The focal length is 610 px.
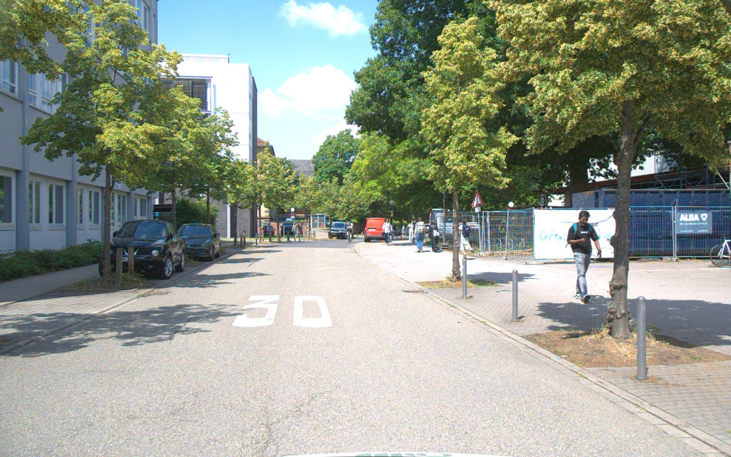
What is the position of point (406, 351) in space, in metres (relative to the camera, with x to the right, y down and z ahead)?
(0.42, 1.47, 7.53)

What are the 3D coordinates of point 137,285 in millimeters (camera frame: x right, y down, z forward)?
(-5729, 1409, 15040)

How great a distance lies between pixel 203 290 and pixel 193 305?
3058 millimetres

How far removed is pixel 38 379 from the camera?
19.7 feet

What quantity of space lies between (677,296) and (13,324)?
12189mm

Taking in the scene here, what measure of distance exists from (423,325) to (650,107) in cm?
446

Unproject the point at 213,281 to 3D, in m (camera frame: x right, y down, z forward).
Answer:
(-4.36, 1.48, 16.97)

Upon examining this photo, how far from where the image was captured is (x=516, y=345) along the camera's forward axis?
8.04 metres

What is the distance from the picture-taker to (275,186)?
46.0 m

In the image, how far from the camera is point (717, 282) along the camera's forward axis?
49.3 feet

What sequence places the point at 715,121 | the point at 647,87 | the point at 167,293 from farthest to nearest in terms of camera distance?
the point at 167,293 > the point at 715,121 > the point at 647,87

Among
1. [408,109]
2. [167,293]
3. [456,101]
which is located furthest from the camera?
[408,109]

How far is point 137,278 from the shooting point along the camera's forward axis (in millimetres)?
15369

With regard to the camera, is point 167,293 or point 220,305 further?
point 167,293

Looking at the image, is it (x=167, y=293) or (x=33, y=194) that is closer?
(x=167, y=293)

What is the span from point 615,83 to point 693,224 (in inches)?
793

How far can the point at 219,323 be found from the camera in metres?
9.40

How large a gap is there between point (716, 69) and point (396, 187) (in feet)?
165

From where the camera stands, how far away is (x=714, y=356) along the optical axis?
720cm

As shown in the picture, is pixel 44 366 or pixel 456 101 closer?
pixel 44 366

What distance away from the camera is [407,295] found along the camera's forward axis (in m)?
13.5

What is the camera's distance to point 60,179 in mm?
24307

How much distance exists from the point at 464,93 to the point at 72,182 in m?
18.3
